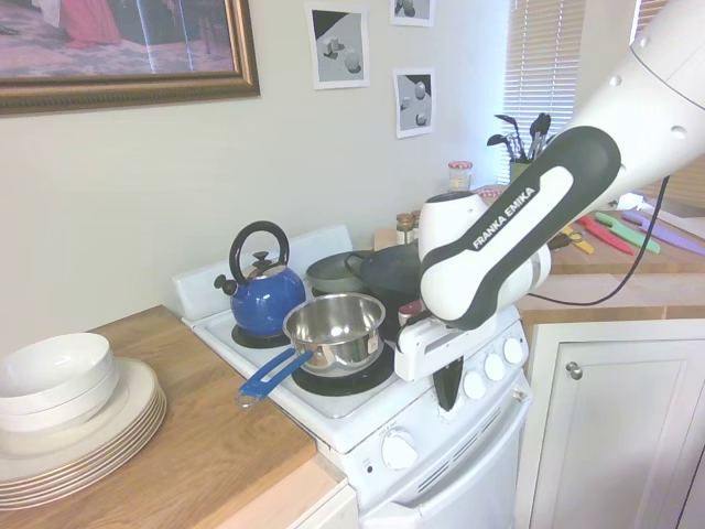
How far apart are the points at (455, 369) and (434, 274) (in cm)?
26.2
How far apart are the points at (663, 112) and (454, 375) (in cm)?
45.6
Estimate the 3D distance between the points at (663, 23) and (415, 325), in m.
0.41
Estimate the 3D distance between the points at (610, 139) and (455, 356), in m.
0.39
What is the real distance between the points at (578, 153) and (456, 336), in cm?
34.9
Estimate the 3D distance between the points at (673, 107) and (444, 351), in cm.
40.7
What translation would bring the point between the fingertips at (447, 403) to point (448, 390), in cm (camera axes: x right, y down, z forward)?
-0.4, -2.9, -2.6
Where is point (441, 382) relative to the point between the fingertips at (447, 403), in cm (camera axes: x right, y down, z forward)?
-1.7, -4.2, -2.9
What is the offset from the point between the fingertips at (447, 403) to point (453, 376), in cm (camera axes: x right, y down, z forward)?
0.3, -5.2, -2.6
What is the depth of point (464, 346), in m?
0.66
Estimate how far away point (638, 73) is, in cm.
34.7
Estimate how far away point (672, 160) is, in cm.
35.7
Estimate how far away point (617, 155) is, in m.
0.35
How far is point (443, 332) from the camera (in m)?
0.62
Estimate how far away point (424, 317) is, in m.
0.61
